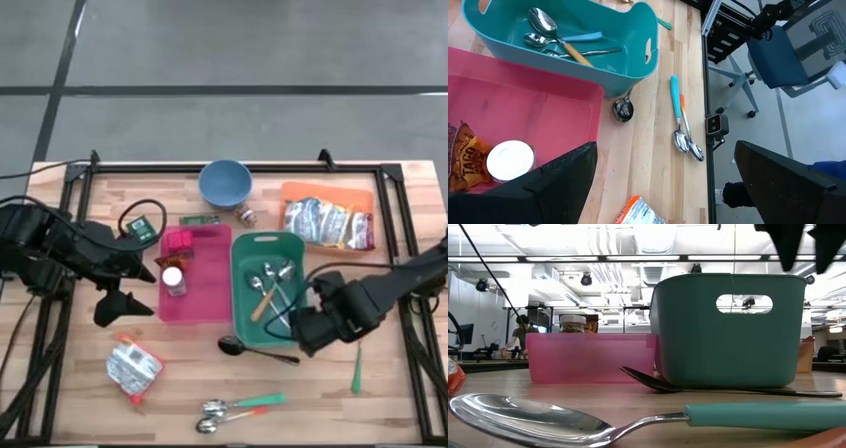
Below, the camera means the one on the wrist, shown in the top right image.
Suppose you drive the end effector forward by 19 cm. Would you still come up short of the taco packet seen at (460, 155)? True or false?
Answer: False
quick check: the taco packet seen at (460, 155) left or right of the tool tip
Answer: Left
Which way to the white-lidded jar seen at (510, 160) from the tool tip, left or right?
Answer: Left
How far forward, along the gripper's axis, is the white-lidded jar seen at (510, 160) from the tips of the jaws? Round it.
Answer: 0.09 m
